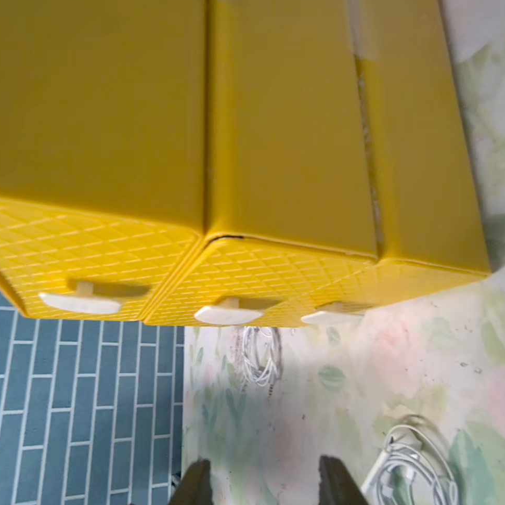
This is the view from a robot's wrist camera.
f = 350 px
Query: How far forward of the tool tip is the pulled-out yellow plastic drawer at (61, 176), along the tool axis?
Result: Around 3.8 cm forward.
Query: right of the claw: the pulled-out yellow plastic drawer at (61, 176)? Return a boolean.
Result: false
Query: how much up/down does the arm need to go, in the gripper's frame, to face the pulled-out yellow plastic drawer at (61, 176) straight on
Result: Should be 6.6 cm up.
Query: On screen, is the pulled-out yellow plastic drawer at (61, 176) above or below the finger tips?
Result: The pulled-out yellow plastic drawer at (61, 176) appears above the finger tips in the frame.
